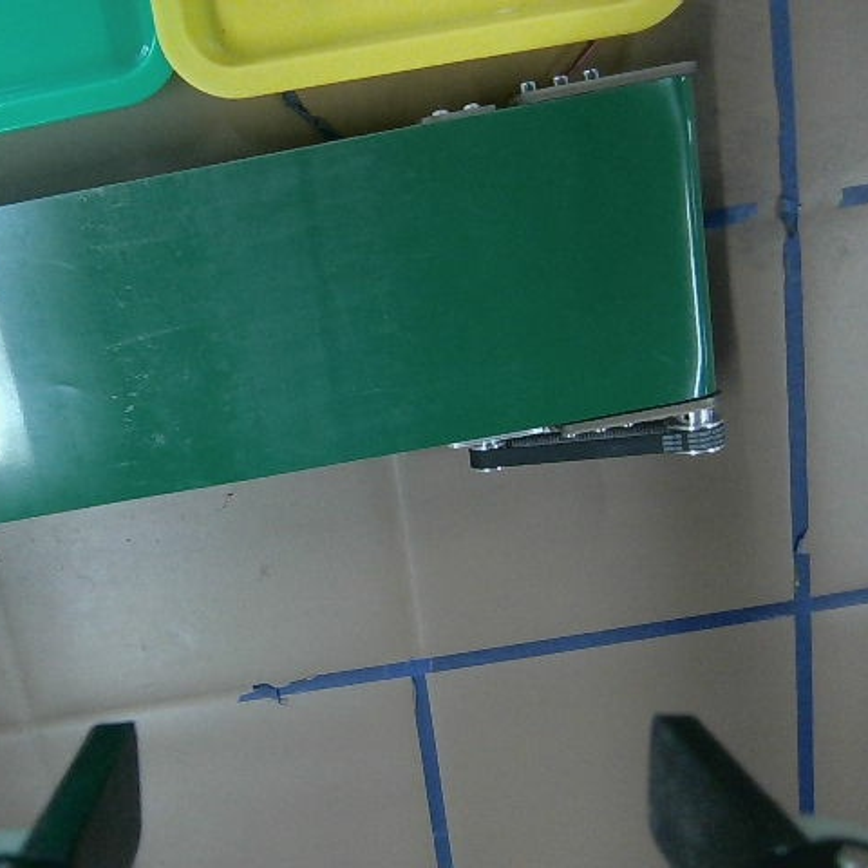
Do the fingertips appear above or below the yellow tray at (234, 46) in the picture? below
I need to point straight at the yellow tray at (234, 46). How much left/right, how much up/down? left: 6.1 cm and up: 23.2 cm
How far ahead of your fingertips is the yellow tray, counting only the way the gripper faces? about 29.3 cm
